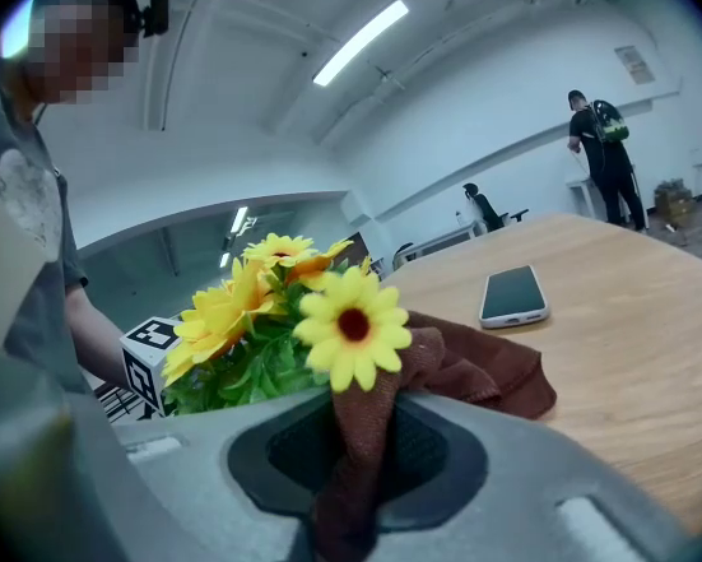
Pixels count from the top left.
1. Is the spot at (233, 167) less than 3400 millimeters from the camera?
Yep
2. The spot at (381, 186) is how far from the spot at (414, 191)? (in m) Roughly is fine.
They're about 0.60 meters apart.
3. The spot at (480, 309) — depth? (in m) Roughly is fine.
Looks like 0.22 meters.
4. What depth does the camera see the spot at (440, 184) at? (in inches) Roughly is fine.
Roughly 102 inches.
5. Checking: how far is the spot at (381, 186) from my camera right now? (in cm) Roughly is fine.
Its depth is about 312 centimeters.
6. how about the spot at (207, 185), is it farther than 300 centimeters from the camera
Nope
